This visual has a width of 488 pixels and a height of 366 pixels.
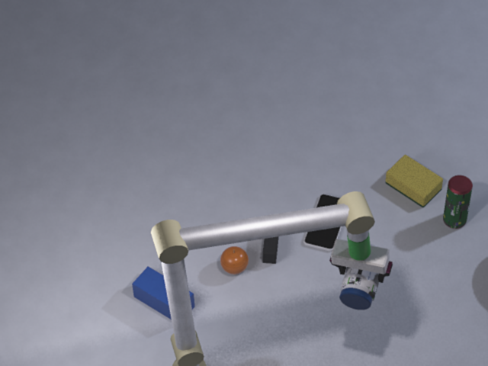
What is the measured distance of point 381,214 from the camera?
3324mm

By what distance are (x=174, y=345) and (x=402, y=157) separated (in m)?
0.741

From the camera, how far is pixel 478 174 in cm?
338.7

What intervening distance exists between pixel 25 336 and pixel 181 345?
15.58 inches

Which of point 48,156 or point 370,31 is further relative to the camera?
point 370,31

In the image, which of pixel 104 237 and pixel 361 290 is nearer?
pixel 361 290

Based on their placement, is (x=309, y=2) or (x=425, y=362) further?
(x=309, y=2)

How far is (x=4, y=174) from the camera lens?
3.415 metres

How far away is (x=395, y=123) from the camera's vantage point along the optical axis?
348.5 cm

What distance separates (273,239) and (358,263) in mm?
394

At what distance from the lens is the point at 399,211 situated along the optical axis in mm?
3328

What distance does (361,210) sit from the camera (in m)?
2.742

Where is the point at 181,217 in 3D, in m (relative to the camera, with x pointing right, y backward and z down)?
(-0.139, -3.330, 0.078)

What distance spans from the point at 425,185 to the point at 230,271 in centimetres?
48.6

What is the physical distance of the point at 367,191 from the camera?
11.037 feet

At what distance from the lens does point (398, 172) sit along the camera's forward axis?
3345mm

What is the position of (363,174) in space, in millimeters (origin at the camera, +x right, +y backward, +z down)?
(273, -3393, -18)
